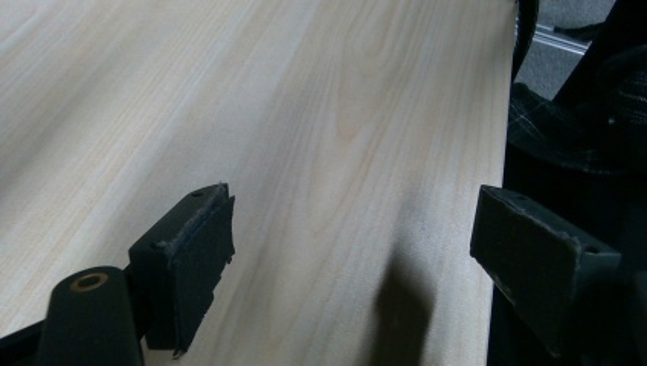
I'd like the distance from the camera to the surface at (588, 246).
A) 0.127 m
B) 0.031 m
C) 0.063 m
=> C
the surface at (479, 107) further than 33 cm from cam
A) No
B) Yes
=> A
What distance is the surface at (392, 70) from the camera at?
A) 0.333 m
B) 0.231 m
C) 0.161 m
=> C
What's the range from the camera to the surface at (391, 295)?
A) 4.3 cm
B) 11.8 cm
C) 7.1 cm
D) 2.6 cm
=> B
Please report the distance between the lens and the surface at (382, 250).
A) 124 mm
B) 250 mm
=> A
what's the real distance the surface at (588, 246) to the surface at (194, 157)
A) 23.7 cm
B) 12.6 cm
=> B
